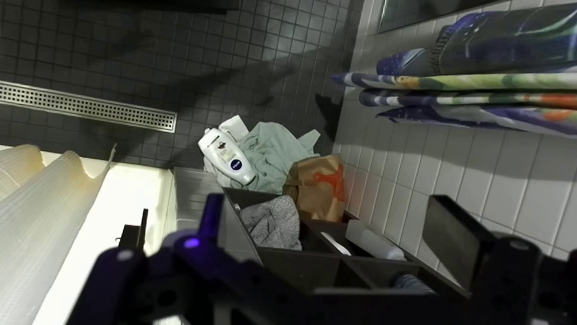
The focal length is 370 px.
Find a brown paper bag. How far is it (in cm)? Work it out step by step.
Position in the image: (312, 186)
Edges: (312, 157), (314, 218)
Apparent span = sqrt((314 - 312)**2 + (218 - 157)**2) = 61 px
True span ~ 20.4 cm
Distance from the camera = focal length * true span / apparent span = 370 * 20.4 / 61 = 123.7 cm
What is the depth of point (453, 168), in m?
0.857
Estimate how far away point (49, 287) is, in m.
0.577
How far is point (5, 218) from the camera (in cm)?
64.1
